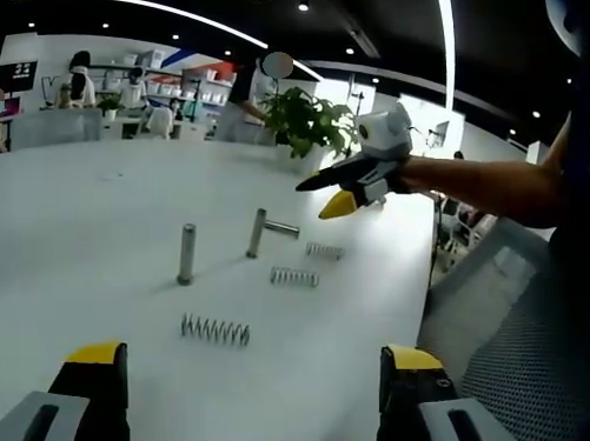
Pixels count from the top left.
If I'm looking through this camera, how far away is point (130,133)? -> 2481 mm
is point (364,47) closer than 7000 mm to the camera -> yes
How far away from the viewer does point (443,71) sit? -> 3627 mm
